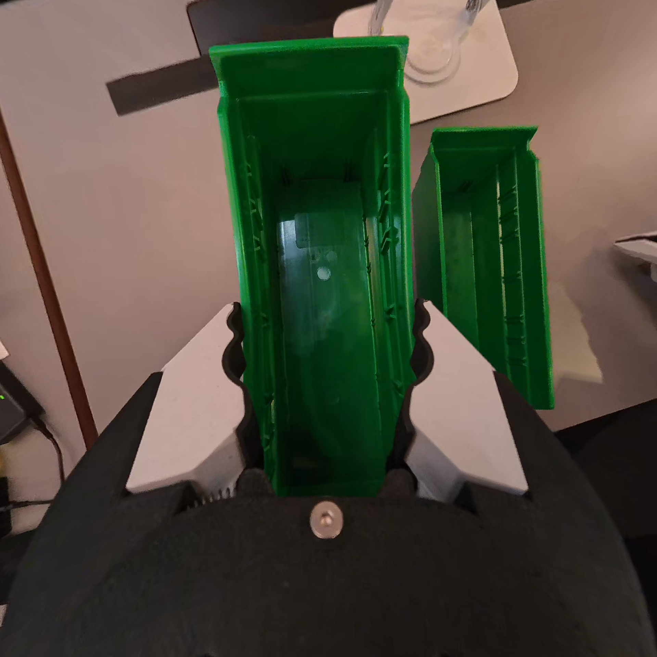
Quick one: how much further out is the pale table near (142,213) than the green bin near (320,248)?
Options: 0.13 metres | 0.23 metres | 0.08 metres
0.13 metres

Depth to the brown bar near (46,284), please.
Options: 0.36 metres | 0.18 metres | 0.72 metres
0.36 metres

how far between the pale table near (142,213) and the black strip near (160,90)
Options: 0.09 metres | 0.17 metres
0.17 metres

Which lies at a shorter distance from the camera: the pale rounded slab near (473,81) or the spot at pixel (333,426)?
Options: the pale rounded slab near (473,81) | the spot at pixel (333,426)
the spot at pixel (333,426)

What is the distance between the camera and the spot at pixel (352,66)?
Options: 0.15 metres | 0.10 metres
0.15 metres

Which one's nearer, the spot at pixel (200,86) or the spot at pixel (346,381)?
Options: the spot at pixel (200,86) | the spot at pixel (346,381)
the spot at pixel (346,381)

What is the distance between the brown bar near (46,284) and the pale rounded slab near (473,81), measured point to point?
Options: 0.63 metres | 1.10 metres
0.63 metres

